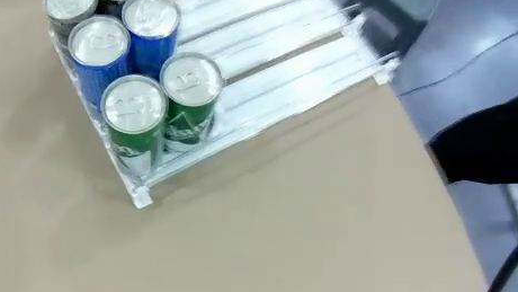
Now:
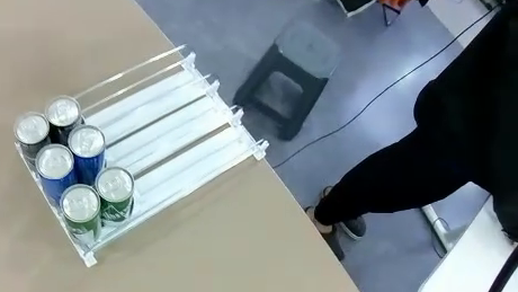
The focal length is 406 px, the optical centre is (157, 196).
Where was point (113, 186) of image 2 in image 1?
[188, 82]
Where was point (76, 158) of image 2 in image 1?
[132, 38]
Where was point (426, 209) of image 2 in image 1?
[511, 187]
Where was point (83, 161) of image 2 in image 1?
[144, 44]
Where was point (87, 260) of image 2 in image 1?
[137, 199]
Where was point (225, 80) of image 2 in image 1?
hidden
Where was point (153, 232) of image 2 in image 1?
[238, 166]
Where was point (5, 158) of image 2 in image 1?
[34, 53]
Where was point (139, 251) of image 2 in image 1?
[215, 192]
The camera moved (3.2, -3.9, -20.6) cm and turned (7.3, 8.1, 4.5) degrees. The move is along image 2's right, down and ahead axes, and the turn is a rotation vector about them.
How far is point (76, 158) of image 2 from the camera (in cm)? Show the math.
Same point in image 1: (132, 38)
Lens distortion: too large to triangulate
Depth ≈ 55.0 cm
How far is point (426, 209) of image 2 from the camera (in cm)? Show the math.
Same point in image 1: (511, 187)
Lens distortion: too large to triangulate
Depth ≈ 174.8 cm
